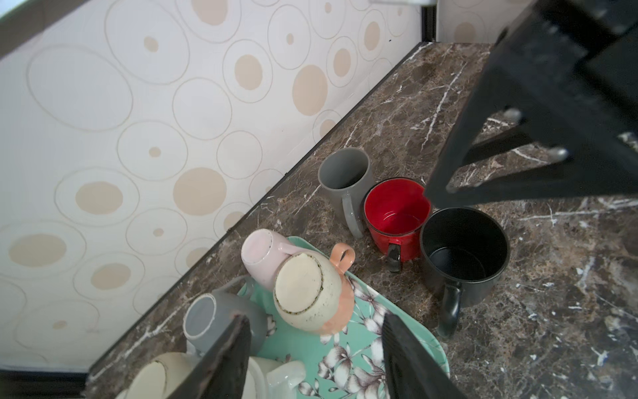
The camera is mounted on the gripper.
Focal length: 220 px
Prompt: With x set to the grey mug near 346,178's center column, would img[:, :x] contain the black mug near 464,238's center?
Response: no

Prompt: Suppose the image were accidentally flipped top-to-bottom. On which side of centre would the black mug near 464,238 then be, left or right?
Response: right

Prompt: With y measured upward from the image's bottom edge, which of the close peach mug near 313,295 or the red mug near 397,208 comes first when sorting by y descending?
Response: the red mug

Prompt: From the camera's view, which side of the gripper, left or right, is opposite the side the grey mug near 346,178 is on?
Response: left

